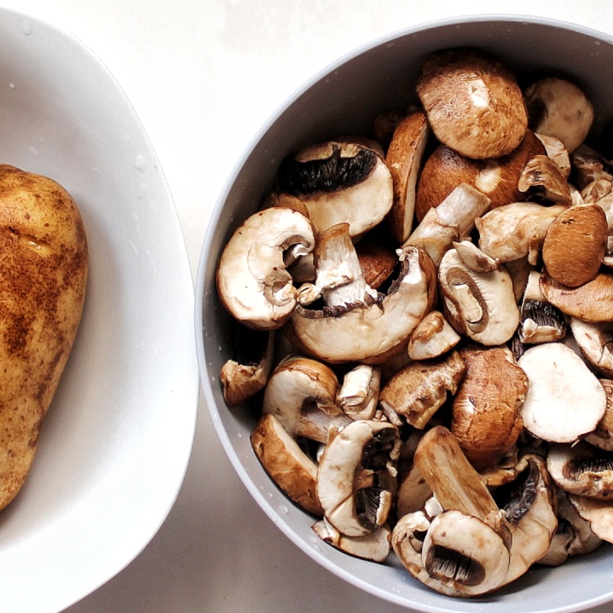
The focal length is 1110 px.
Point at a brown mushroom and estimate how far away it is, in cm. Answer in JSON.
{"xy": [489, 404], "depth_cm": 33.4}
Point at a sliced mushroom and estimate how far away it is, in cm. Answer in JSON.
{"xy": [370, 316], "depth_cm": 34.1}
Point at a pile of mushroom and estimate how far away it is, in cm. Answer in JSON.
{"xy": [491, 329], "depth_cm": 35.2}
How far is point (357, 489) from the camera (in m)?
0.340
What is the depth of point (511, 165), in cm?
35.1
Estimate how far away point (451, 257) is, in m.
0.346
